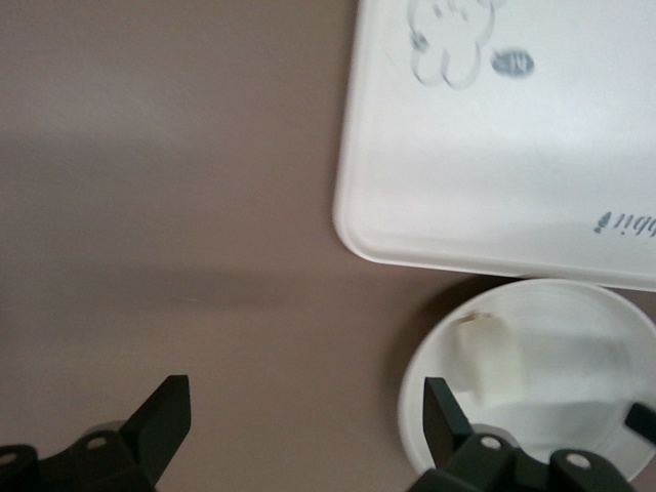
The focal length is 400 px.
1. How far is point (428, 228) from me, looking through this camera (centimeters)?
Point (428, 228) sits about 27.6cm away.
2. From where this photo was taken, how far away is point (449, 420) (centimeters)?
Close to 11.9cm.
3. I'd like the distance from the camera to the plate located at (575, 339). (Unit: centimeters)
It's roughly 30.2cm from the lens.
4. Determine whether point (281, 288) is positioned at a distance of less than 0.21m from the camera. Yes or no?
no
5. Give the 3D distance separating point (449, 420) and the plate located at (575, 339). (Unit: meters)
The distance is about 0.239m.
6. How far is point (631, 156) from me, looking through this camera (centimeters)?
Looks like 26.1cm.
